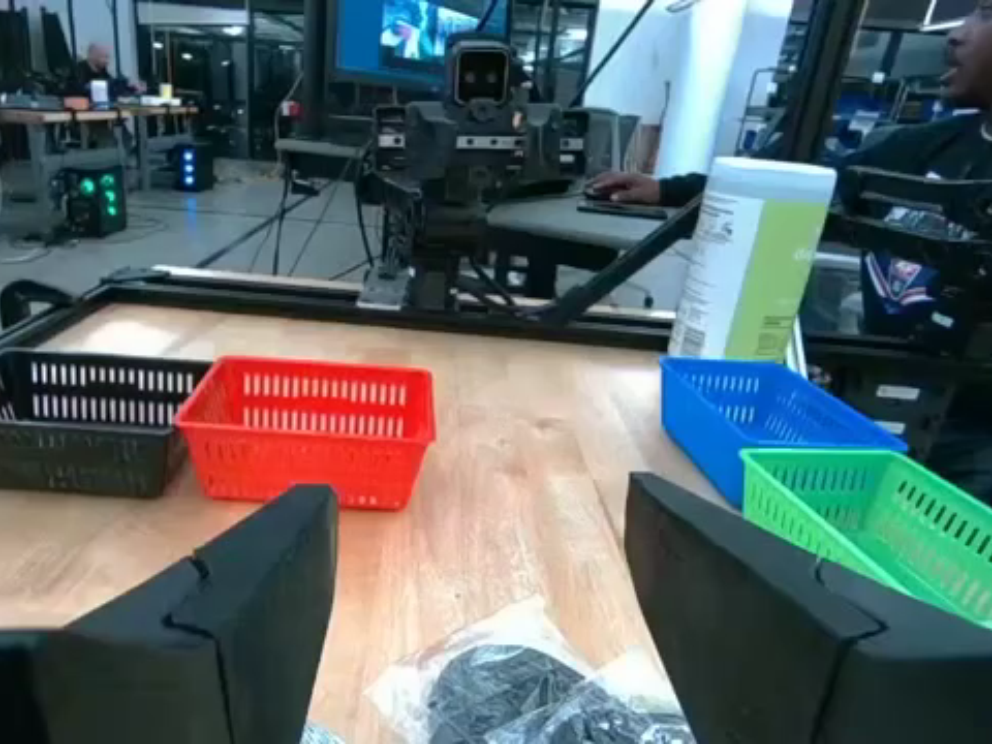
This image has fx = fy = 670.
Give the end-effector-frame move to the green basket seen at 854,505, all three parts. The green basket seen at 854,505 is 26.8 cm right, 16.5 cm down and 27.6 cm forward.
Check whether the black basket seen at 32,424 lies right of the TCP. no
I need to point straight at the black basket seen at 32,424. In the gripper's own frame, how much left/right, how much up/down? In the tool frame, pointing the fingers straight at the black basket seen at 32,424 calls for a shift of 23.2 cm left and 10.0 cm down.
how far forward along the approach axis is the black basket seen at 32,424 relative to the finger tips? 25.3 cm from the fingertips.
